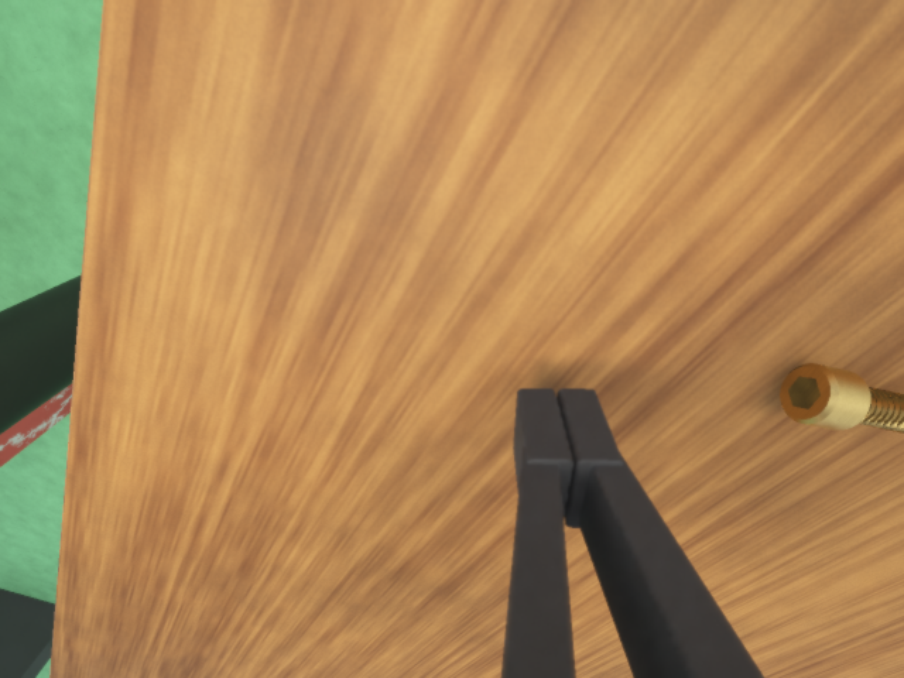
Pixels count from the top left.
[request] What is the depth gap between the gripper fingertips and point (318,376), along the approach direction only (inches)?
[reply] 0.6 in
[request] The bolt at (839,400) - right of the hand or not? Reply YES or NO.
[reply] YES
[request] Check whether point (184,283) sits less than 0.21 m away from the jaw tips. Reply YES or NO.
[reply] YES
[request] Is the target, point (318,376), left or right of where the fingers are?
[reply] Left
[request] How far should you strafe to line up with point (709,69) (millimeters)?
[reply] Right 26 mm
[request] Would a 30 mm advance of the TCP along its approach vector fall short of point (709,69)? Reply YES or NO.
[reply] NO
